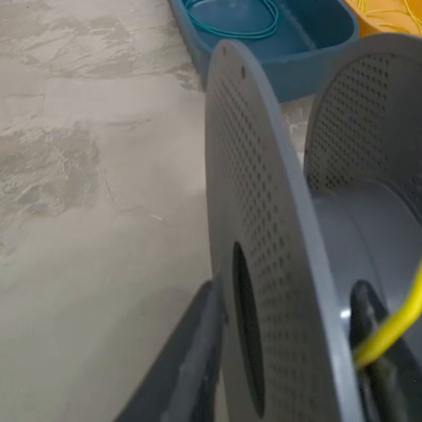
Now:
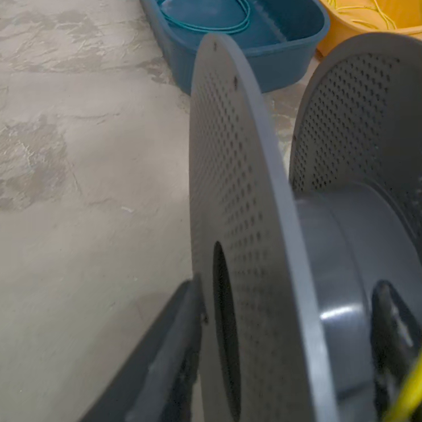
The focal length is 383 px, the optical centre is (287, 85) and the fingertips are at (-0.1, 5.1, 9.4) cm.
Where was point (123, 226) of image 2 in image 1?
[152, 233]
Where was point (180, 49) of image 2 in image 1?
[205, 55]
